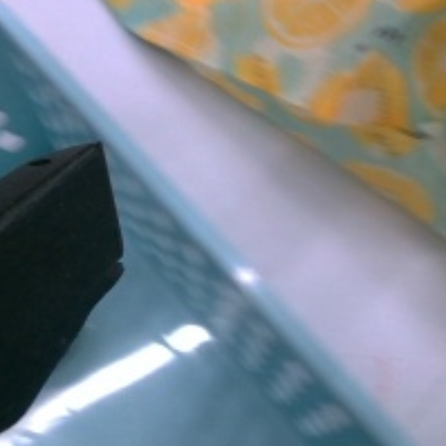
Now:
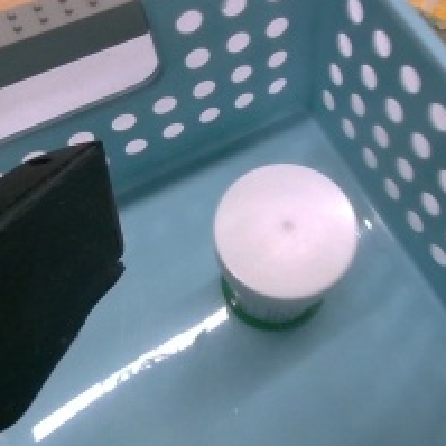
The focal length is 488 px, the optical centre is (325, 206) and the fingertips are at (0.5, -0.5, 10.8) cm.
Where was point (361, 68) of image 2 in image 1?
[66, 119]
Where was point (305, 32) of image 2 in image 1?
[12, 91]
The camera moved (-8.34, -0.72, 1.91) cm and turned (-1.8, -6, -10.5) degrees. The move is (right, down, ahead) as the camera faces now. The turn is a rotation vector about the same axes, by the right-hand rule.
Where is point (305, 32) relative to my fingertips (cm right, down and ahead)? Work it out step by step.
In image 1: (12, 91)
Lens distortion: small
Without the rotation = (12, 91) rotated by (1.8, 6, 10.5) degrees = (103, 33)
Disparity in x = 103 - 305 = -202 px
Pixels from centre = 103 - 325 = -222 px
Depth = (focal length * move right - pixels from centre * move ahead) / disparity = (488 * (-8.34) - (-222) * 1.91) / (-202) = (-4069.92 - (-424.02)) / (-202) = -3645.9 / (-202) = 18.0 cm
Right of the camera = (x - centre x) * depth / focal length = (305 - 325) * 18.0 / 488 = -0.7 cm
Down from the camera = (y - centre y) * depth / focal length = (32 - 206) * 18.0 / 488 = -6.4 cm
Offset = (right, down, depth) - fingertips = (-0.7, -6.4, 18.0) - (0.5, -0.5, 10.8) = (-1.2, -5.9, 7.2) cm
Would closing now pinch that exact spot? no
